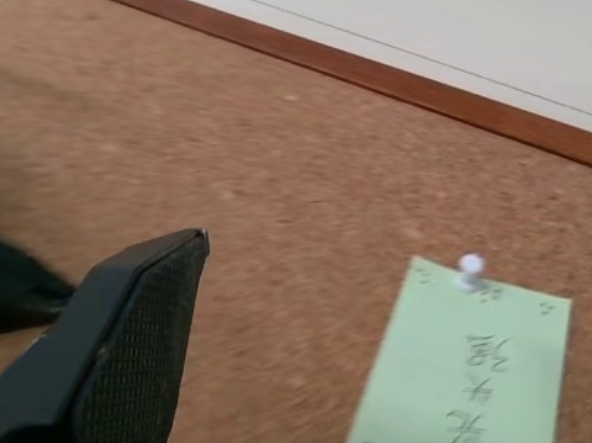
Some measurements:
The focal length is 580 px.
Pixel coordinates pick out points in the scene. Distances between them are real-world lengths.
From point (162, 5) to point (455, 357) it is 22 cm.
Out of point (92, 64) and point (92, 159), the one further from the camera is point (92, 64).
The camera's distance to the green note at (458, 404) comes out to 15 cm.
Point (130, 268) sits 8 cm from the camera.
